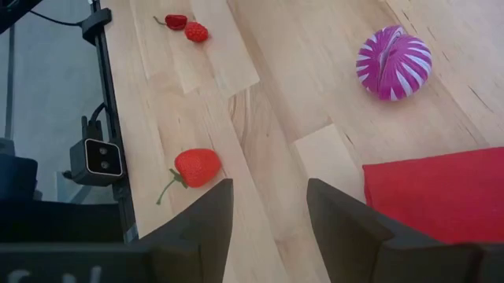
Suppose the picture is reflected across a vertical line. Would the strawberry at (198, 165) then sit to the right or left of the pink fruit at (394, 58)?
right

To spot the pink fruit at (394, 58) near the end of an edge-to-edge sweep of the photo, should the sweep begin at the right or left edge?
left

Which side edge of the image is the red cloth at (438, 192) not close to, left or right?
left

